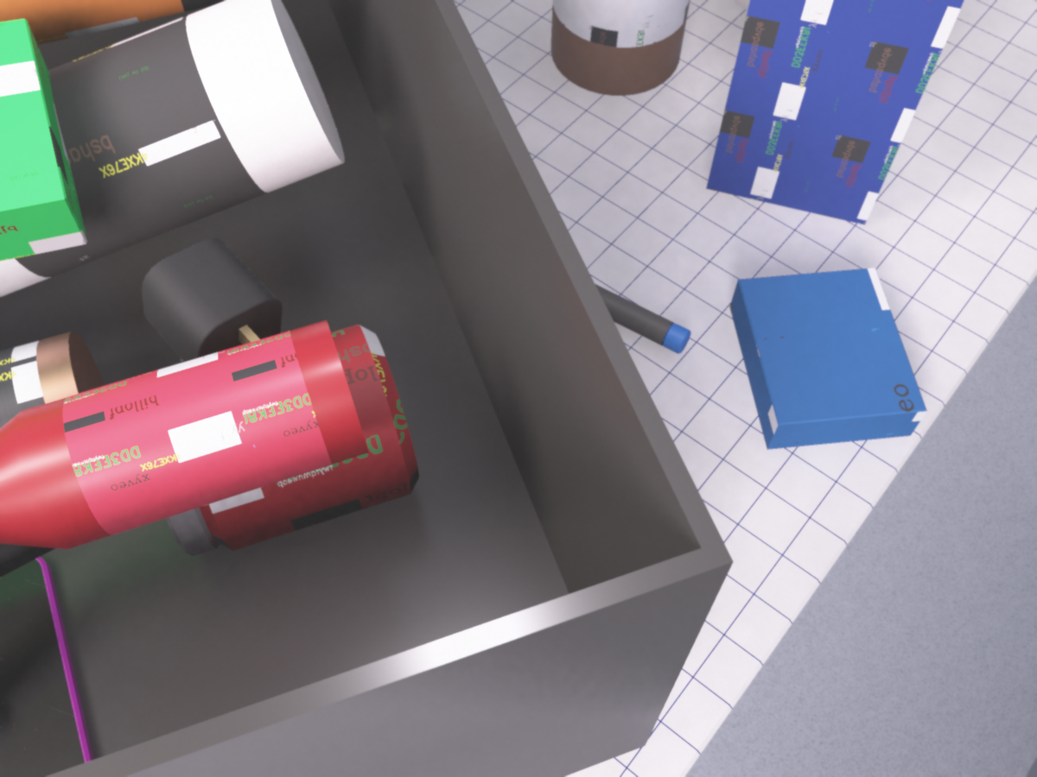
distance camera the box at (824, 358)
Give it in m. -> Approx. 0.550 meters
Relative to the point at (378, 479), how far back does the point at (1007, 511) sit, in m? -> Approx. 0.847 meters
Does the camera see the point at (104, 419) from a shorter distance than the point at (30, 359)? -> Yes
Looking at this photo, what's the depth of the point at (766, 298), in m? -> Approx. 0.570 meters
Find the depth of the point at (785, 308). Give it in m. -> Approx. 0.567 meters
